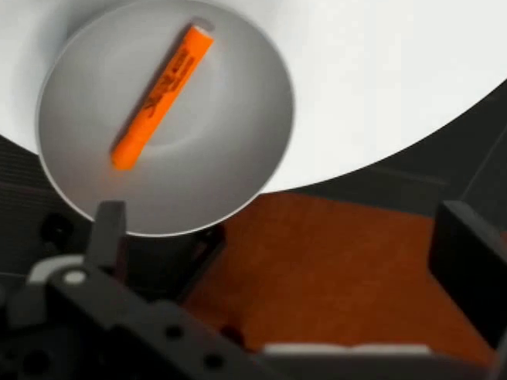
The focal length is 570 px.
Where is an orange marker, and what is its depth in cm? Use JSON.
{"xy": [195, 43], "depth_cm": 38.3}
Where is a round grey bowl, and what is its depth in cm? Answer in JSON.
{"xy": [216, 147], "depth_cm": 43.7}
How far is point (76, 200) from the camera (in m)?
0.369
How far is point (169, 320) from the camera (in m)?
0.095
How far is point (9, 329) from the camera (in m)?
0.109
